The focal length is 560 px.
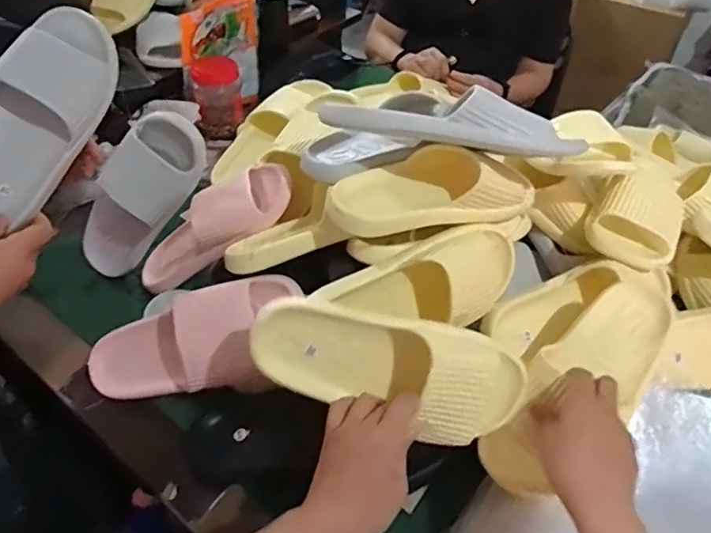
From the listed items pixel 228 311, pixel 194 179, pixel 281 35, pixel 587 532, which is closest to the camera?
pixel 587 532

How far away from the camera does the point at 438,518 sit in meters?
0.56

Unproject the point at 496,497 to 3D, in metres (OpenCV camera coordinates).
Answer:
(0.136, 0.221, 0.564)

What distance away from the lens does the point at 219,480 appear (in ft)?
2.05

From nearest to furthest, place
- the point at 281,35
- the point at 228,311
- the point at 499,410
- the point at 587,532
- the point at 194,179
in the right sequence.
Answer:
1. the point at 587,532
2. the point at 499,410
3. the point at 228,311
4. the point at 194,179
5. the point at 281,35

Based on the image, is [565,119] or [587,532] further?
[565,119]

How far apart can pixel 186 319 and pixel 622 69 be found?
1.96 m

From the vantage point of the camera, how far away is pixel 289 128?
733 mm

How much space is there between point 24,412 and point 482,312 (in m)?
0.63

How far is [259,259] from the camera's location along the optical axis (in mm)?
613

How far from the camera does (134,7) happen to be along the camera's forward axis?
40.69 inches

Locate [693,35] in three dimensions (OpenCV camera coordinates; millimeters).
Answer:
(1296, -887, 2049)

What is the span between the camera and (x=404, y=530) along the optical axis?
22.20 inches

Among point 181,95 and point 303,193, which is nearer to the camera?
point 303,193

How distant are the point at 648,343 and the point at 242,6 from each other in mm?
868

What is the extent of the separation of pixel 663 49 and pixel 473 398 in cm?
196.7

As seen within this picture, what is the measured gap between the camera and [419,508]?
0.58 m

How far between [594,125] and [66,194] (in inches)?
30.72

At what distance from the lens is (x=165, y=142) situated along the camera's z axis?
67.5 centimetres

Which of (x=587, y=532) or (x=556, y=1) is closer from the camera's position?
(x=587, y=532)

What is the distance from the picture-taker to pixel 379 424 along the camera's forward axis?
453 mm

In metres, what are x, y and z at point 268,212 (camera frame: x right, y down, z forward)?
(-0.105, -0.067, 0.672)

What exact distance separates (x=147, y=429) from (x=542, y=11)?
44.77 inches
